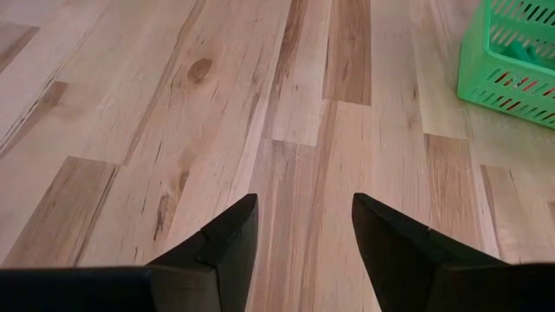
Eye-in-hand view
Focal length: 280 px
> Please tell me if, in the camera image, the end effector must shift up or down to be aimed at the green basket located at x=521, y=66. Tell me briefly.
Should be up.
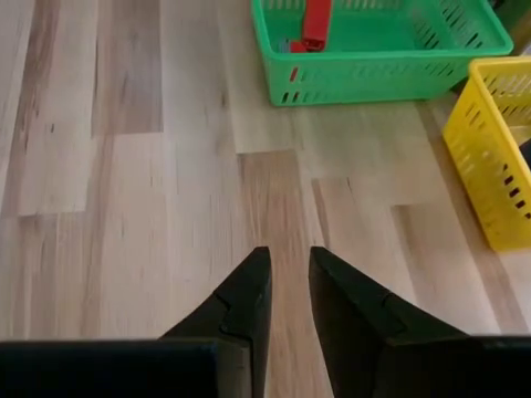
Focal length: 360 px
> Please tell me if, in the camera image, the end effector must shift up or down to be aimed at the green basket located at x=426, y=55. Tell me briefly.
Should be up.
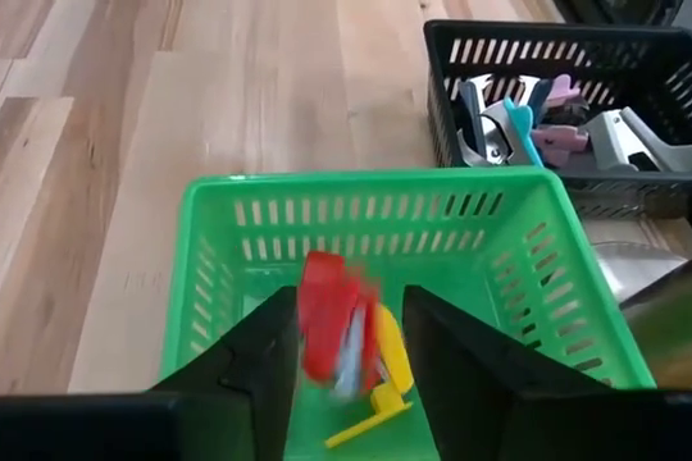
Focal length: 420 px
> Please tell me if, in the camera image, the end effector must shift up or down to be aimed at the black basket located at x=643, y=68. Tell me briefly.
Should be up.
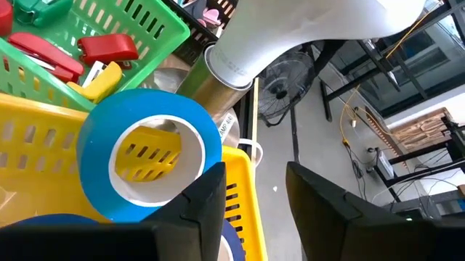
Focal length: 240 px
> Please tell me if, in the camera image, the end effector must shift up or down to be aimed at the yellow basket located at x=41, y=191. Tell me briefly.
Should be down.
